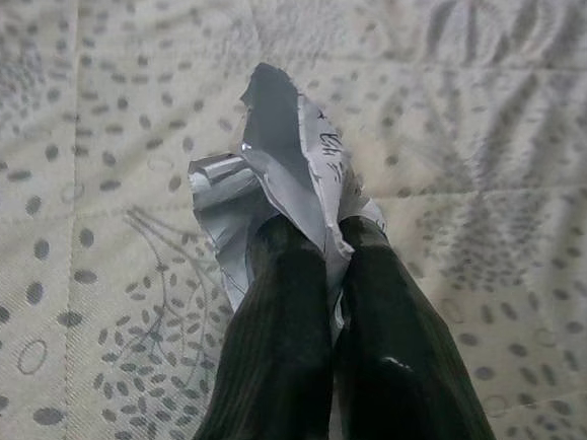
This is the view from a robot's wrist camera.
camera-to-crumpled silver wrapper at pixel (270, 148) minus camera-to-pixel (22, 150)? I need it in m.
-0.085
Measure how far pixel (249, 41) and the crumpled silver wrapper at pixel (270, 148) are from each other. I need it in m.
0.176
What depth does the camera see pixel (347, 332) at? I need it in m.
0.066
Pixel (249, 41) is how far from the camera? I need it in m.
0.243
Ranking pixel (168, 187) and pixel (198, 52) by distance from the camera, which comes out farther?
pixel (198, 52)
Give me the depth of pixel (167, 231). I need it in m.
0.170
